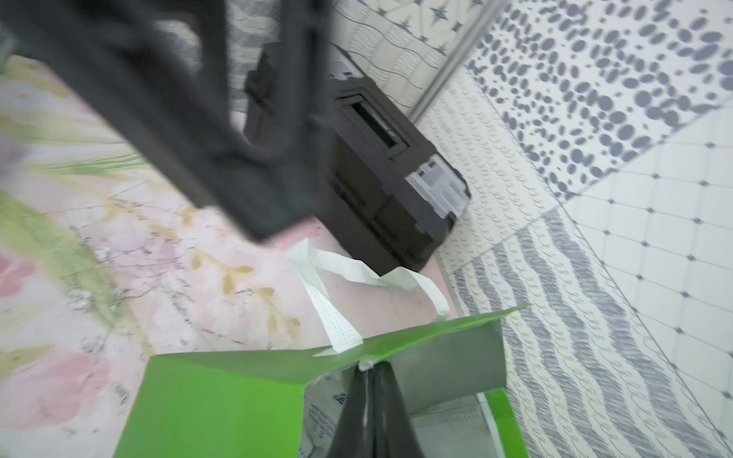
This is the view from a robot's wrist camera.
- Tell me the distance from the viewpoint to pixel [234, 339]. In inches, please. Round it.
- About 14in from the camera.
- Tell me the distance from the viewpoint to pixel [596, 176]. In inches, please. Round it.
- About 17in from the camera.
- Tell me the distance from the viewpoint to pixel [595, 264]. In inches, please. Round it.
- About 17in from the camera.
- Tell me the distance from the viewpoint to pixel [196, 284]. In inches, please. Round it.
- About 14in from the camera.
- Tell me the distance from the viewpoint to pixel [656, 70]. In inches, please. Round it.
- About 15in from the camera.
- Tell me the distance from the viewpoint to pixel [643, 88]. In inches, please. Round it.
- About 15in from the camera.
